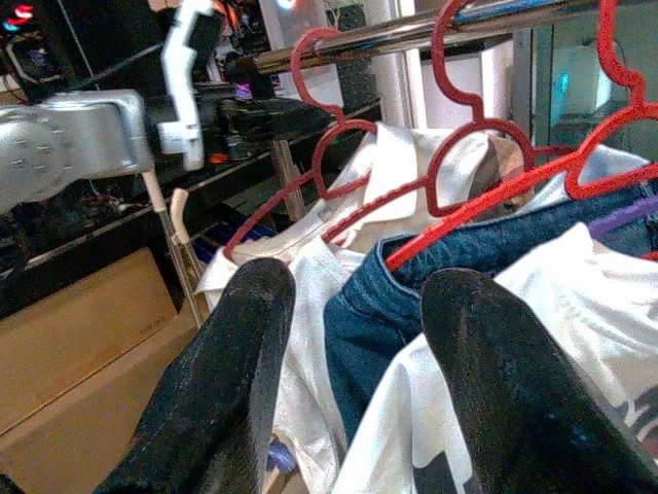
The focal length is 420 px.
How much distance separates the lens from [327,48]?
33.7 cm

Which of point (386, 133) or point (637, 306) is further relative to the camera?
point (386, 133)

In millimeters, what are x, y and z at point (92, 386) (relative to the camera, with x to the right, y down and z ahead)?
(-517, 313, 903)

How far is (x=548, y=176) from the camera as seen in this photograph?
208mm

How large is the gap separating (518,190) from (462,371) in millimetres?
150

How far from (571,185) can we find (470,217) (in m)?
0.056

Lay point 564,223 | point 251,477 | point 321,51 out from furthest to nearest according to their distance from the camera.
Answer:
point 321,51 → point 564,223 → point 251,477

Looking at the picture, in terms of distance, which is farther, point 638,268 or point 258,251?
point 258,251

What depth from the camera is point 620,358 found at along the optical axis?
0.605 feet

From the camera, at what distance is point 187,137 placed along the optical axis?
0.315 metres

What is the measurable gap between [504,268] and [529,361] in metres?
0.191

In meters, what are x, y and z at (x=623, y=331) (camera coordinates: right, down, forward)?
(0.128, 0.039, 0.179)

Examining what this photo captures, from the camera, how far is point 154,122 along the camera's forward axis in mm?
305

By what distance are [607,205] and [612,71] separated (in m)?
0.081

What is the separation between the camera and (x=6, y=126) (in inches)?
9.81

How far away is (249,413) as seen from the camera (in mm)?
61

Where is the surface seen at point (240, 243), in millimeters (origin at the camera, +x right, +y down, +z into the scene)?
(-82, 0, 383)

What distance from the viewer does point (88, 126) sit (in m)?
0.277

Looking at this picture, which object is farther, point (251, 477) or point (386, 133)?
point (386, 133)

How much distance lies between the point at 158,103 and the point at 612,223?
31.5 centimetres

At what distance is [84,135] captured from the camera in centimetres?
27.8

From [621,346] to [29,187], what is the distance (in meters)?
0.340

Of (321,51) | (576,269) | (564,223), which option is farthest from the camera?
(321,51)
